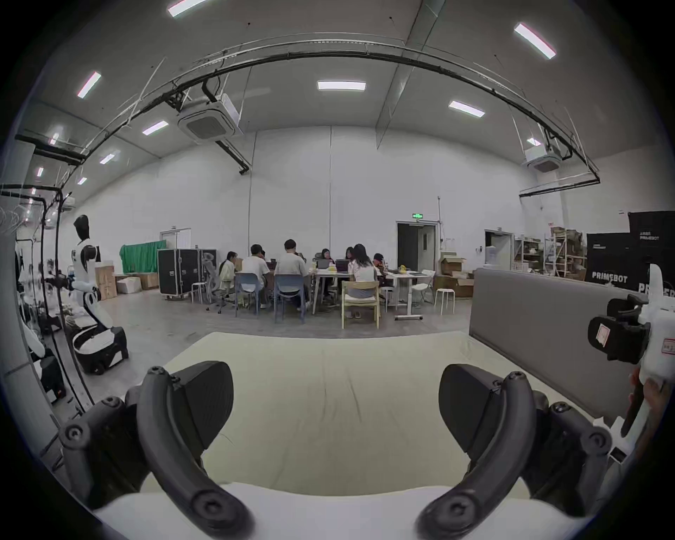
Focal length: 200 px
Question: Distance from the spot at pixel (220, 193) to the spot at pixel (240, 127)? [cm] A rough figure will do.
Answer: About 245 centimetres, straight-line.

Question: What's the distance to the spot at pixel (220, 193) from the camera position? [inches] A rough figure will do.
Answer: I'd say 228 inches.

